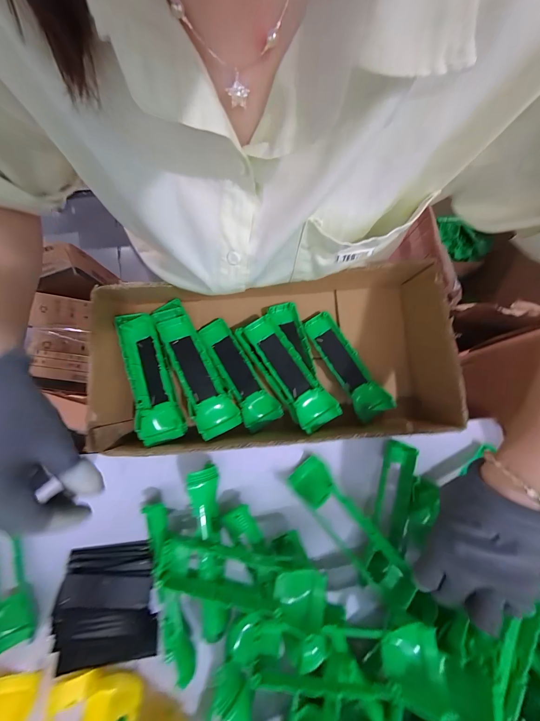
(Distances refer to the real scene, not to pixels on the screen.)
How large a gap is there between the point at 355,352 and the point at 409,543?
0.765 feet

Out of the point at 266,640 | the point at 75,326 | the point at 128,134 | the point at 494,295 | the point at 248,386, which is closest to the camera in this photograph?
the point at 128,134

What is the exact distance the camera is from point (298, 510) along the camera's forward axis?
13.21 inches

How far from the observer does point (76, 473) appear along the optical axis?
0.734 feet

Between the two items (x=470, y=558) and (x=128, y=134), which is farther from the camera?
(x=470, y=558)

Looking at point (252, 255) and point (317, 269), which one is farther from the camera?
point (317, 269)

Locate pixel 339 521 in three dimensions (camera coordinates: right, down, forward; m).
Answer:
(0.086, 0.197, 0.331)

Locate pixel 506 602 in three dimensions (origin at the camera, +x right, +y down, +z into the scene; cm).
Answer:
(18.1, 18.5, 20.6)

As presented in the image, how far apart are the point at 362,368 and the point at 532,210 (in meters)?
0.227

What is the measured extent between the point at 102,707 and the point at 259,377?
366 mm

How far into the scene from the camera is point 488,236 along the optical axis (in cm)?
92.2

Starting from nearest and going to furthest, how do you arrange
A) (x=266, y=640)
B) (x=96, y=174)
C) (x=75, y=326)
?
1. (x=96, y=174)
2. (x=266, y=640)
3. (x=75, y=326)

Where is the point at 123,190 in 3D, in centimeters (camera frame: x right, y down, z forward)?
(-10.7, -12.5, 19.7)

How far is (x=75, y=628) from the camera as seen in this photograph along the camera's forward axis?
28.5 centimetres

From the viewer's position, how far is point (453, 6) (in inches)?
4.33

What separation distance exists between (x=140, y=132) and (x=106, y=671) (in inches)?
19.17

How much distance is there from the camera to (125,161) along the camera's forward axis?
184 mm

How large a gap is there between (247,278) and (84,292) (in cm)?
63.0

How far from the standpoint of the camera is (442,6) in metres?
0.111

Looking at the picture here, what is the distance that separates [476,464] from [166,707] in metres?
0.391

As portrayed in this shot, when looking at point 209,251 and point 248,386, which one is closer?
point 209,251

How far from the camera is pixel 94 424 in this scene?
0.316m

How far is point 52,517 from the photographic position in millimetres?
204
